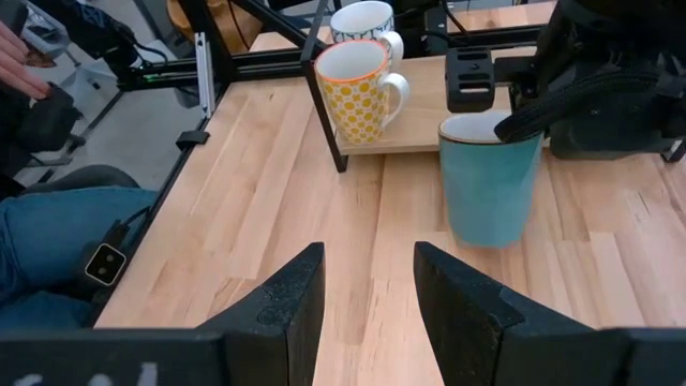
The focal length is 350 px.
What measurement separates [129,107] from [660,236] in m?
2.74

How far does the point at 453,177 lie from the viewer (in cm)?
31.2

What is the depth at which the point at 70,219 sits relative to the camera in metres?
0.66

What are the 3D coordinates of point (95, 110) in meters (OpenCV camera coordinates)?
(-1.700, -0.583, 2.408)

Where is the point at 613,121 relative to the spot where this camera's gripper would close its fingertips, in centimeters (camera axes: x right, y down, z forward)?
(15.0, -6.1, 9.4)

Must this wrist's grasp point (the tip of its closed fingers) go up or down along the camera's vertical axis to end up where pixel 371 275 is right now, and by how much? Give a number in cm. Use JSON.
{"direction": "down", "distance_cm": 7.2}

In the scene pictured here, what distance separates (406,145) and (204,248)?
300mm

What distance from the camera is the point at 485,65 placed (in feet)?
0.86

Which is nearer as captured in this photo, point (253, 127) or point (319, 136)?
point (319, 136)

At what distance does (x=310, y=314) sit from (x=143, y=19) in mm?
1480

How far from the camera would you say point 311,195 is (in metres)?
0.49

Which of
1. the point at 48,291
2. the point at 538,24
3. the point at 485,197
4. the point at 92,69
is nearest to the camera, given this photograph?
the point at 485,197

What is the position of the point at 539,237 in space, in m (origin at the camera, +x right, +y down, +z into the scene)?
(0.220, 0.047, 0.384)

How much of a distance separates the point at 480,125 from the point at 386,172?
0.20 meters

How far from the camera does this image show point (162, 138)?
2.04 metres

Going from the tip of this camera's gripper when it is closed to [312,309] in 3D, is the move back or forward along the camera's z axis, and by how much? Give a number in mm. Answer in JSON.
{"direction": "back", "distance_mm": 28}

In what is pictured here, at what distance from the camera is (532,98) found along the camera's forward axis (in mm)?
258

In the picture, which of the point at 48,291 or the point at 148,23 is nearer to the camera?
the point at 48,291

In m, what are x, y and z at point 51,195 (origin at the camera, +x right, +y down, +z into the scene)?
(-0.596, 0.002, 0.715)

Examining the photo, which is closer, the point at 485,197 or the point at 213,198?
the point at 485,197

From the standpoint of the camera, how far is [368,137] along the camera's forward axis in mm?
445

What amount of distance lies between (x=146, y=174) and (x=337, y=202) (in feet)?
5.74

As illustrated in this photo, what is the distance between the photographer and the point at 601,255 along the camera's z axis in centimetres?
35.9

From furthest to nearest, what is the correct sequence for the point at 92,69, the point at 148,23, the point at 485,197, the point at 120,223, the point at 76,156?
1. the point at 92,69
2. the point at 76,156
3. the point at 148,23
4. the point at 120,223
5. the point at 485,197

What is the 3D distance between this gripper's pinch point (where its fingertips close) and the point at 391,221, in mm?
330

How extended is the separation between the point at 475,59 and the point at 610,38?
89 millimetres

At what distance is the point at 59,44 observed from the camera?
2124 mm
